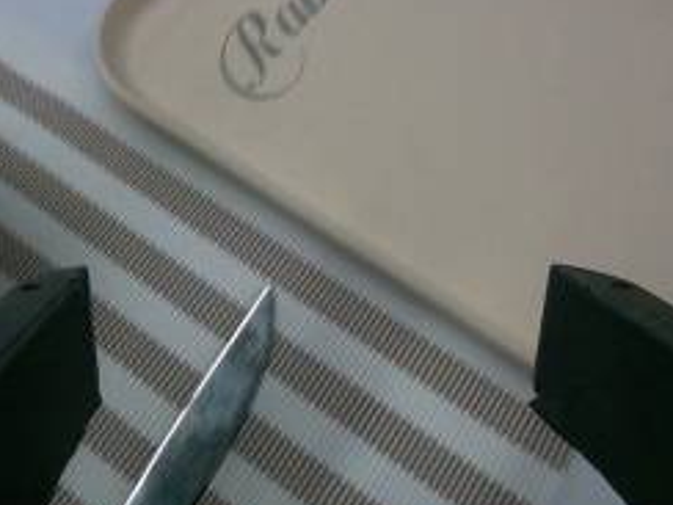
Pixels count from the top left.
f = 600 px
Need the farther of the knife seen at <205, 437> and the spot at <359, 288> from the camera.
It would be the spot at <359, 288>.

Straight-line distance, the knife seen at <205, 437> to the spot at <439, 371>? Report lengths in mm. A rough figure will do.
Somewhere around 67 millimeters.

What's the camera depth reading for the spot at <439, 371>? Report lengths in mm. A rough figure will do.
Around 172 millimeters.

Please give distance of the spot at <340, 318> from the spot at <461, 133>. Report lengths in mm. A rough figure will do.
Approximately 75 millimeters.

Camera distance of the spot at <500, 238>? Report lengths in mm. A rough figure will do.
Maybe 188 millimeters.

